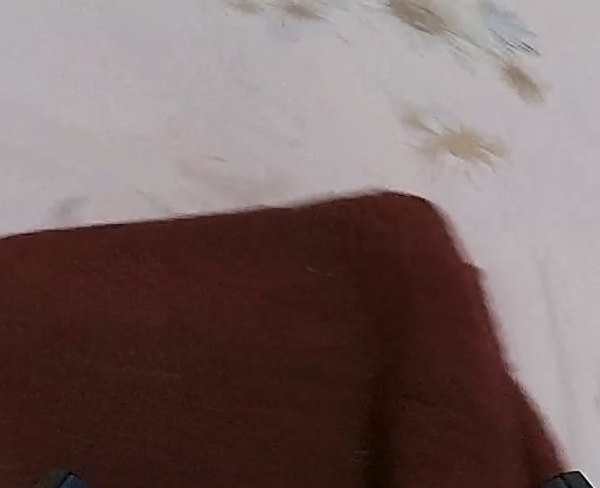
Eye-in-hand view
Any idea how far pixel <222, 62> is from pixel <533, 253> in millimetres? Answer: Measured in 3D, the distance from pixel <222, 62> to pixel <533, 253> is 221 millimeters.
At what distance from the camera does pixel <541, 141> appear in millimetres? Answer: The camera's distance to pixel <541, 141> comes out to 348 millimeters.
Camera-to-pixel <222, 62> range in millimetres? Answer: Pixel <222, 62> appears at a camera distance of 324 millimeters.
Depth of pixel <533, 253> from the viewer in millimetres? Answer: The camera sees pixel <533, 253> at a depth of 296 millimeters.
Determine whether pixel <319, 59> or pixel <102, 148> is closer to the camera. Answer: Between pixel <102, 148> and pixel <319, 59>, the nearer to the camera turns out to be pixel <102, 148>.
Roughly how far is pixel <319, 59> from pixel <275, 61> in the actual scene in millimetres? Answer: Measured point to point, pixel <319, 59> and pixel <275, 61> are 30 millimeters apart.
